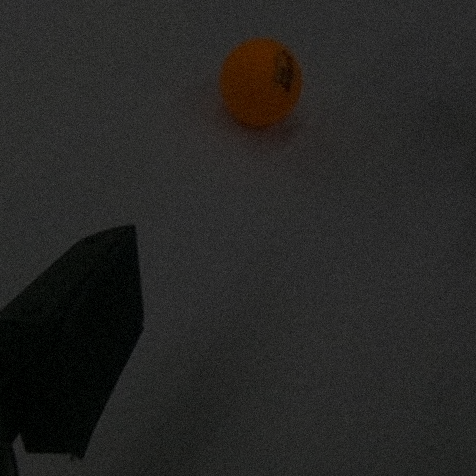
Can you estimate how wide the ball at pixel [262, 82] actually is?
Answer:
The ball at pixel [262, 82] has a width of 0.038m.
